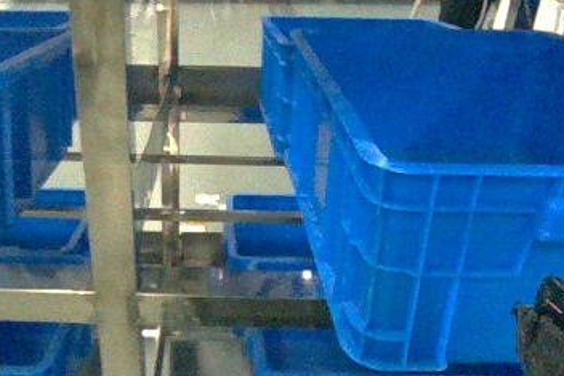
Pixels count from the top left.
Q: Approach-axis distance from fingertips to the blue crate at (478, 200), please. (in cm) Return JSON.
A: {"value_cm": 25.7}
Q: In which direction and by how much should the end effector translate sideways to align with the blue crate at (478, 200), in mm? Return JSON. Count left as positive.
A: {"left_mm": -164}
